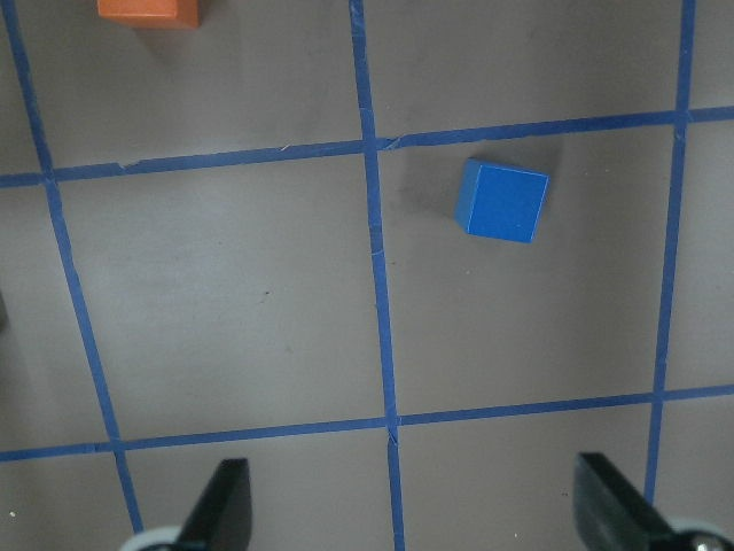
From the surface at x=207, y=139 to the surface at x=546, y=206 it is 10.4 inches.
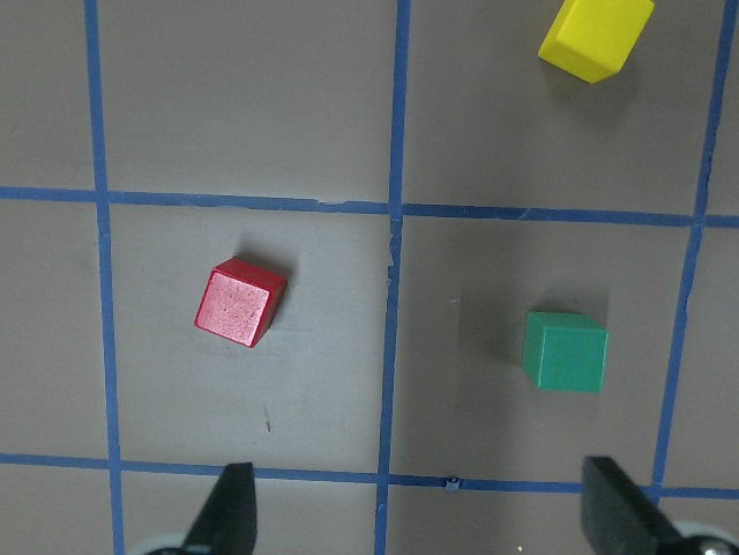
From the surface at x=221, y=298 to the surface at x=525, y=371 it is 9.8 inches.
